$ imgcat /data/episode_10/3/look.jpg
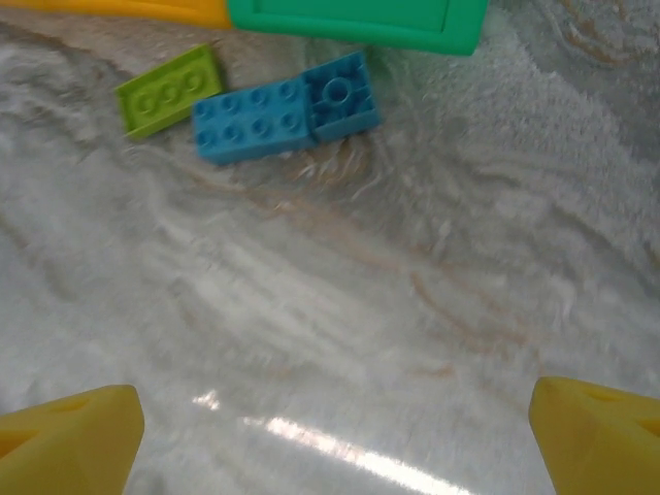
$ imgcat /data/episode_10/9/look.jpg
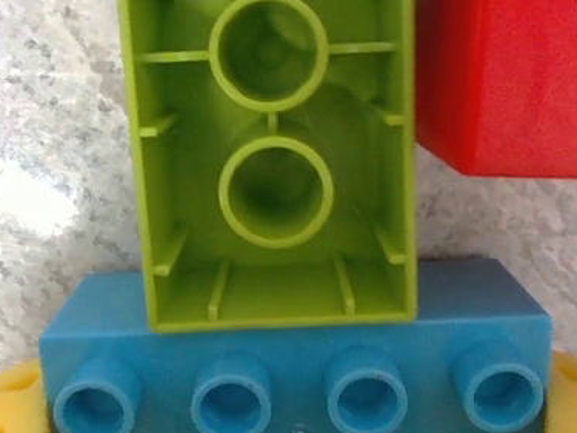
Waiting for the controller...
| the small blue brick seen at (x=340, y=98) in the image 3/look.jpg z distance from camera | 20 cm |
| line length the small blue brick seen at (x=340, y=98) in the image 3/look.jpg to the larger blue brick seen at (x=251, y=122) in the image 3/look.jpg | 5 cm |
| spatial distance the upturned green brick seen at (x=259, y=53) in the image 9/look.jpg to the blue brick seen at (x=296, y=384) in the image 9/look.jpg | 4 cm |
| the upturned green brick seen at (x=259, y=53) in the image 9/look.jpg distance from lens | 8 cm |
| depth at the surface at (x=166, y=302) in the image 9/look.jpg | 8 cm |
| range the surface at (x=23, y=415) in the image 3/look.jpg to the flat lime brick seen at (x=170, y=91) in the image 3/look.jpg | 20 cm |
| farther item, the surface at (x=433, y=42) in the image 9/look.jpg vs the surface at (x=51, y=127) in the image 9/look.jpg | the surface at (x=51, y=127) in the image 9/look.jpg |
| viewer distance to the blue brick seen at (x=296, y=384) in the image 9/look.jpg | 8 cm |
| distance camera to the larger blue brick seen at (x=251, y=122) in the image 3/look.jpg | 21 cm |
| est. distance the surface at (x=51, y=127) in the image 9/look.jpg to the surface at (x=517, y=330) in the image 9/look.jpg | 7 cm |
